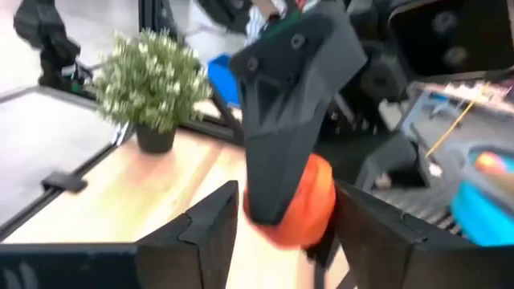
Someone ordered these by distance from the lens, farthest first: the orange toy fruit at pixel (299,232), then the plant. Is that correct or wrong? wrong
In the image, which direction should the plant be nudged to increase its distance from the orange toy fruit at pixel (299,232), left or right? left
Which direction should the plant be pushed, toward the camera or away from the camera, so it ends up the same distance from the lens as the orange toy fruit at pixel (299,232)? toward the camera
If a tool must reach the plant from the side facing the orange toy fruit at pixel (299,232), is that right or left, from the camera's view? right
